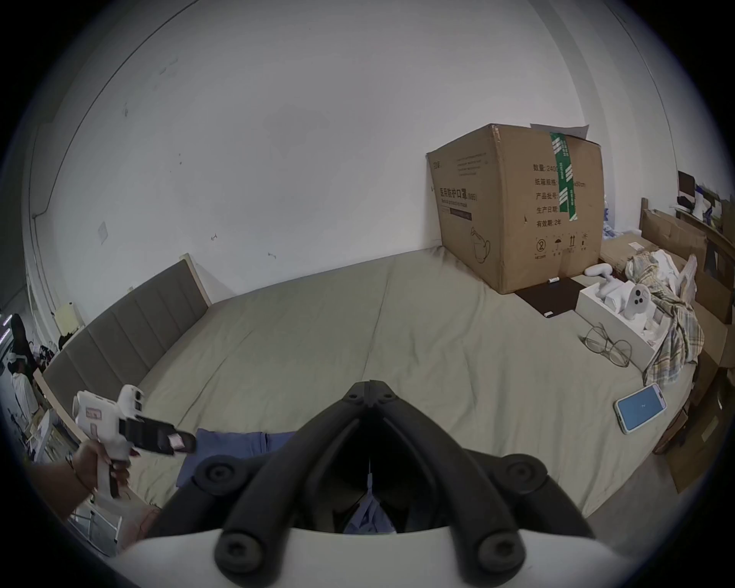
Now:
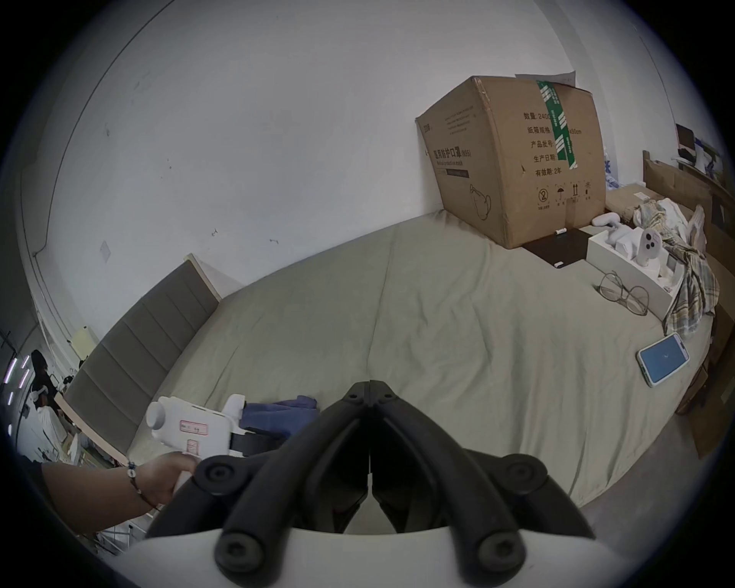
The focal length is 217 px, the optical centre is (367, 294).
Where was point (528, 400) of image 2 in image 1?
[507, 442]
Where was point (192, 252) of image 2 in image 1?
[189, 252]
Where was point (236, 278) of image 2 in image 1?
[229, 286]
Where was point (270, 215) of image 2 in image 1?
[272, 229]
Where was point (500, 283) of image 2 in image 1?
[491, 328]
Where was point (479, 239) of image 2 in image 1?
[474, 282]
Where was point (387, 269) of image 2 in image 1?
[383, 301]
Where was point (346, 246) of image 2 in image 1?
[343, 271]
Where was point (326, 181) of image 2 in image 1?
[332, 204]
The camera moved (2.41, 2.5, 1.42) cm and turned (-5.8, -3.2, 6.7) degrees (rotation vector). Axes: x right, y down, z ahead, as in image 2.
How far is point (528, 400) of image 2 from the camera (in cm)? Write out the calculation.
Same point in image 1: (507, 442)
Lens distortion: too large to triangulate
Depth ≈ 22.9 cm
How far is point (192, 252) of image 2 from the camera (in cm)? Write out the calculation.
Same point in image 1: (189, 252)
Lens distortion: too large to triangulate
Depth ≈ 108.9 cm
